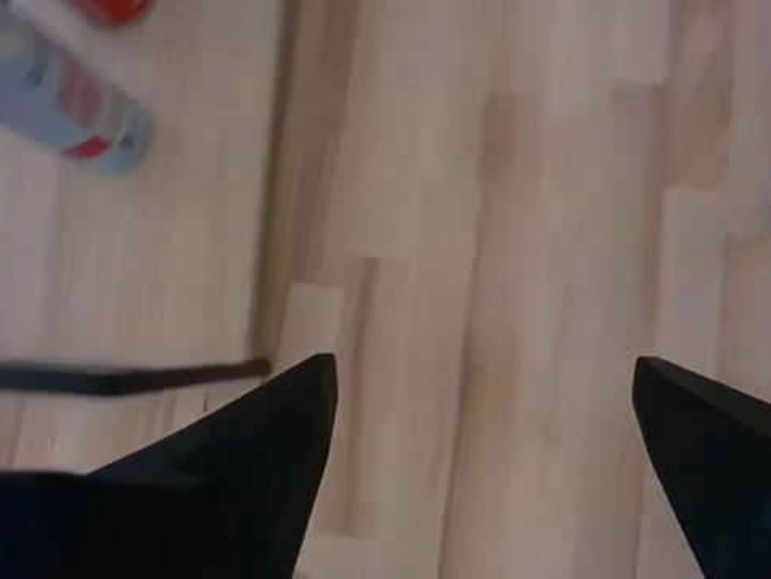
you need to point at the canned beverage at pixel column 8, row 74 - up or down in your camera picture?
Up.
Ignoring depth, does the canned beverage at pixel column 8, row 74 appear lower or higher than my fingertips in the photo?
In the photo, the canned beverage at pixel column 8, row 74 appears higher than the fingertips.
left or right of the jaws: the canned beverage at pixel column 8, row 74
Hmm, left.
